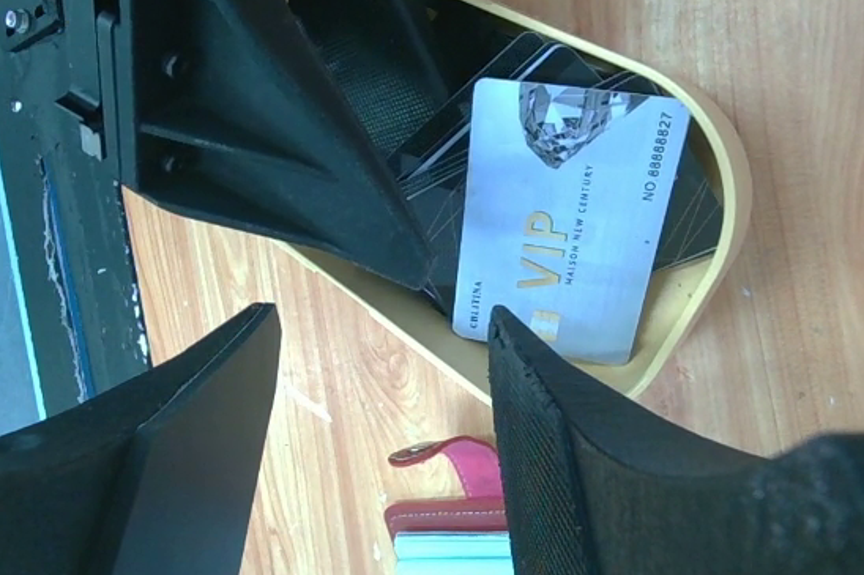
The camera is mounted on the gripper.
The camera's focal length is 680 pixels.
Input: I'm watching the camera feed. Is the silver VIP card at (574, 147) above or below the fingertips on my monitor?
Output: above
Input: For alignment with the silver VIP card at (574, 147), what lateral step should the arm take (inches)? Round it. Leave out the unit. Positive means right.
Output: +2
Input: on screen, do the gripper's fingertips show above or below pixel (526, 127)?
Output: below
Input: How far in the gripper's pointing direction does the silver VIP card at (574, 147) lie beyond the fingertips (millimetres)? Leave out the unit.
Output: 53
